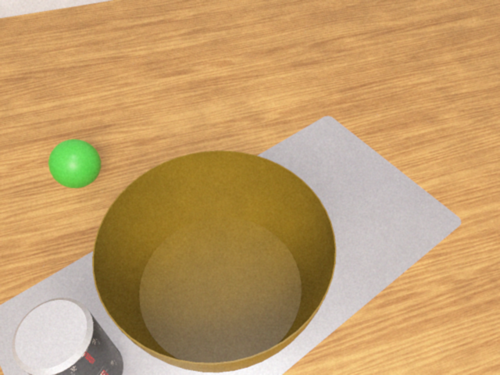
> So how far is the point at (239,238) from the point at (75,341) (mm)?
246
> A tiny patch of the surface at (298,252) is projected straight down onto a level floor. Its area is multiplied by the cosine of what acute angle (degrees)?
70
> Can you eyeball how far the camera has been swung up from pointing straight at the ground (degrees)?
37
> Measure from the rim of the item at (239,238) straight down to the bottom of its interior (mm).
103
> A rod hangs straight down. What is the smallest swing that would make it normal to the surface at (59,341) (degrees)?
0
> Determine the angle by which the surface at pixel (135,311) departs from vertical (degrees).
20
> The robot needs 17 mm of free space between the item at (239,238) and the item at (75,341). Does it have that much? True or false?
false
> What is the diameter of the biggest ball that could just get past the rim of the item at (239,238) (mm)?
239
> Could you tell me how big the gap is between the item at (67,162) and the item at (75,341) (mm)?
205
